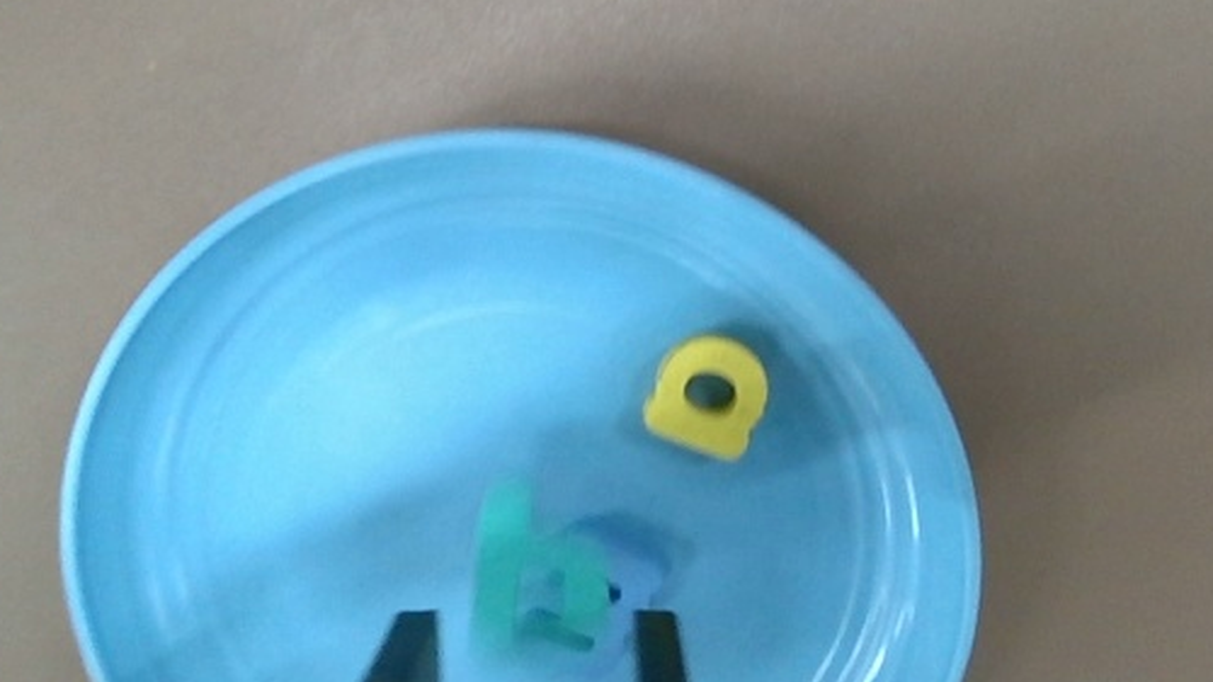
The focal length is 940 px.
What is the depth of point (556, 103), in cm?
20.0
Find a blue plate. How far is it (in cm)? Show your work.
Location: (430, 321)
Opposite edges: (64, 506), (974, 506)
Apparent size = 974 - 64 = 910 px
True size: about 19.1 cm
Distance = focal length * true size / apparent size = 940 * 19.1 / 910 = 19.7 cm
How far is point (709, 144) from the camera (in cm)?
20.1
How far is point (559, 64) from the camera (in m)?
0.198
